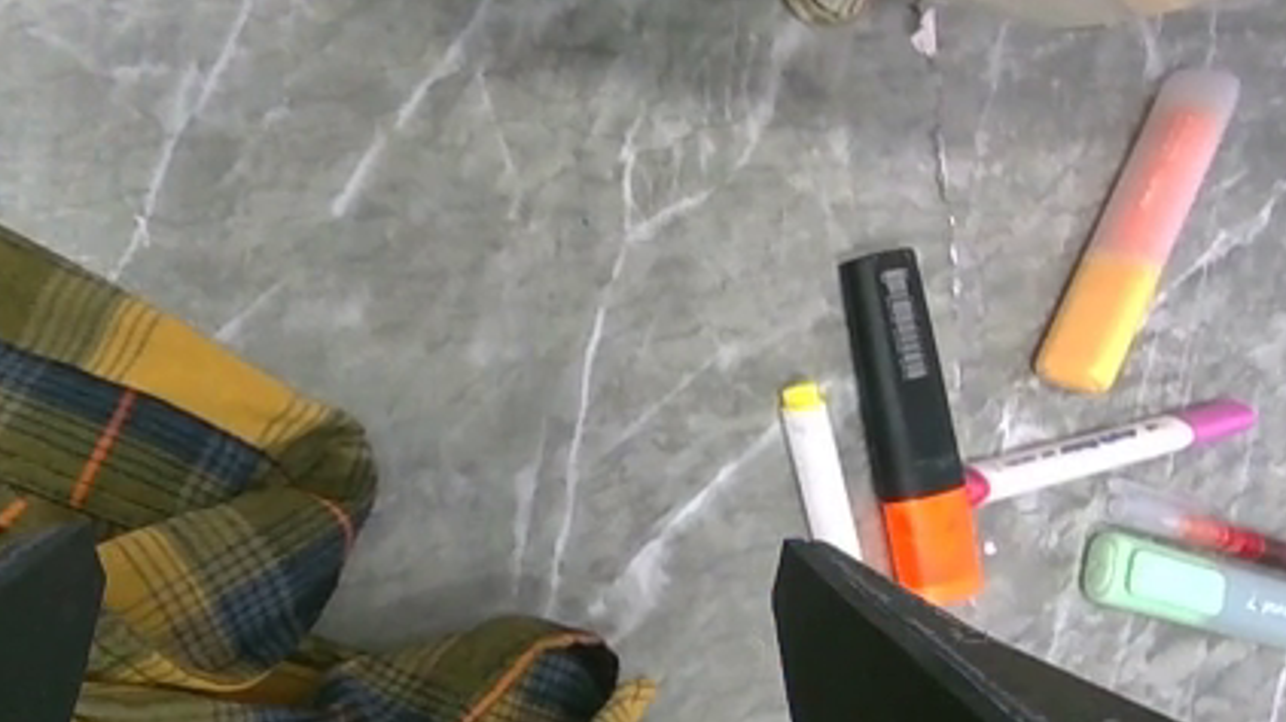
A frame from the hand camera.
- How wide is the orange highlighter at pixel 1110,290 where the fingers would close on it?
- About 23 mm.
